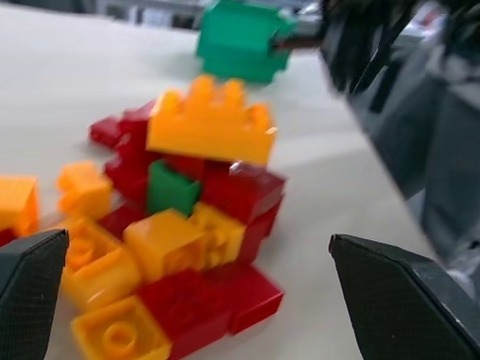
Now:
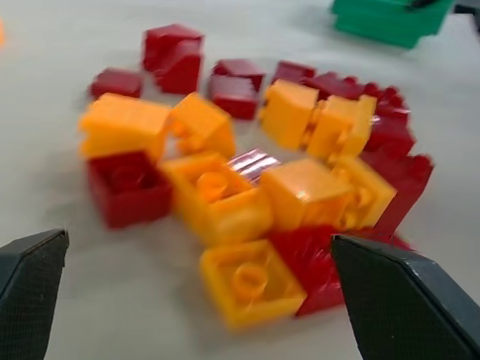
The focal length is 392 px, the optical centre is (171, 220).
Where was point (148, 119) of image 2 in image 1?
[13, 193]
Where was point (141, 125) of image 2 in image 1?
[3, 200]
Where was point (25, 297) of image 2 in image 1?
on the gripper
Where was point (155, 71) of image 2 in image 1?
hidden
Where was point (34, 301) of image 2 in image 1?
on the gripper
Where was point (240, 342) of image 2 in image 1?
out of view
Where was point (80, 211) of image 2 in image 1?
out of view
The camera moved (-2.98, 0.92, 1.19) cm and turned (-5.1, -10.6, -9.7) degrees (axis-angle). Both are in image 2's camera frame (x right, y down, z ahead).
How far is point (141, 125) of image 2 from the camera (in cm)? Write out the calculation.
In image 1: (3, 200)
Lens distortion: small
Without the rotation = (3, 200) rotated by (5.1, 10.6, 9.7) degrees = (90, 146)
Shift in x = 90 - 141 = -51 px
Pixels from centre = 90 - 171 = -81 px
Depth = (focal length × move right - pixels from centre × move ahead) / shift = (392 × (-2.98) - (-81) × 1.19) / (-51) = (-1168.16 - (-96.39)) / (-51) = -1071.77 / (-51) = 21.0 cm
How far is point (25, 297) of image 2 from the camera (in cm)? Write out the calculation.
In image 1: it moves with the camera, so can't triangulate
Estimated depth ≈ 7.4 cm
